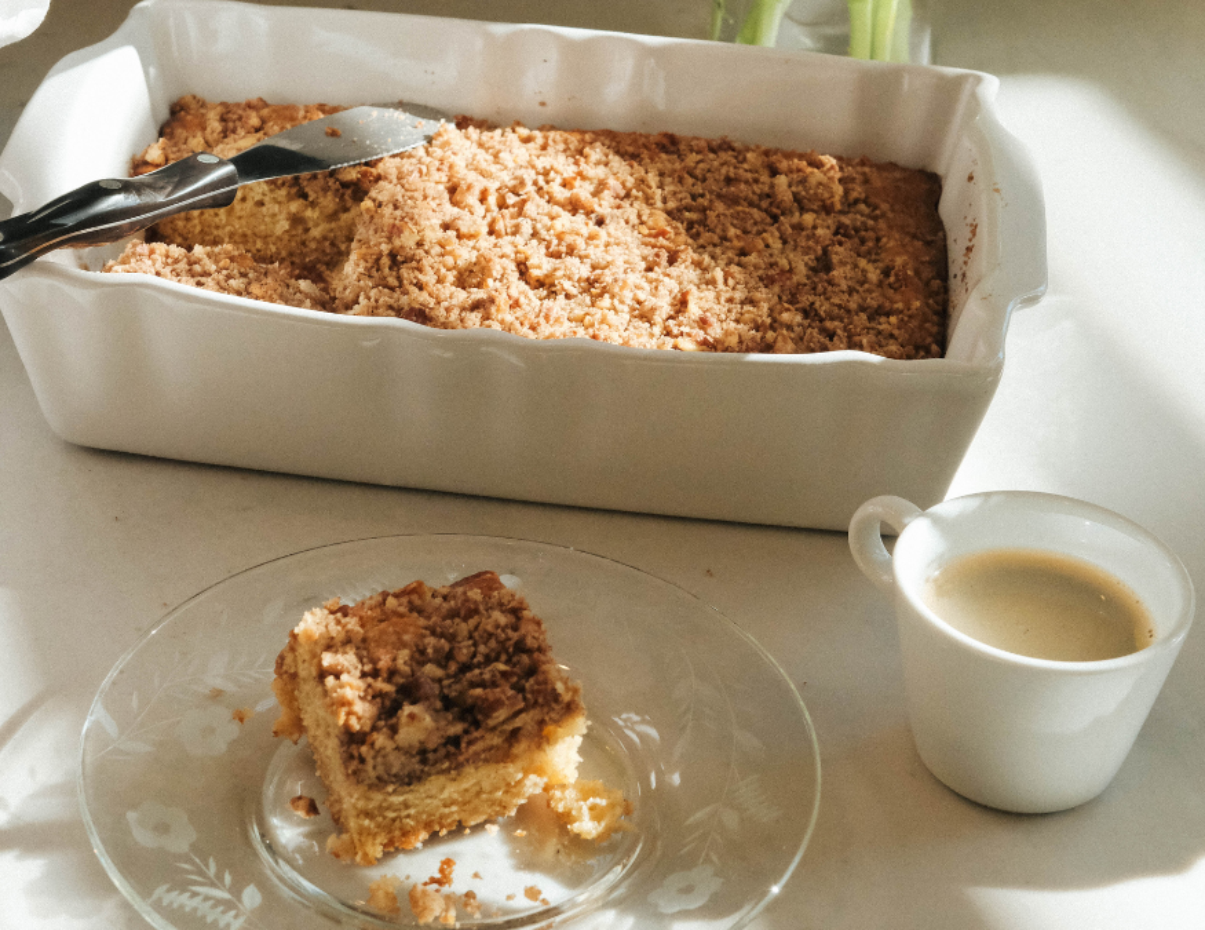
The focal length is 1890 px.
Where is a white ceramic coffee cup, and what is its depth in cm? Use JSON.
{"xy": [1007, 692], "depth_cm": 47.0}
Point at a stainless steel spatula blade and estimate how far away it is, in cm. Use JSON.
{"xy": [338, 142], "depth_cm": 65.8}
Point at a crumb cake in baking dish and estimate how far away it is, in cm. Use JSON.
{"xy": [574, 234], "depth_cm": 62.5}
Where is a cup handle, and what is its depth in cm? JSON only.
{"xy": [873, 536], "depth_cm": 52.1}
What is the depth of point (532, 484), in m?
0.58
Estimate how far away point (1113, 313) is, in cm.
71.6
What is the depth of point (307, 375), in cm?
55.6
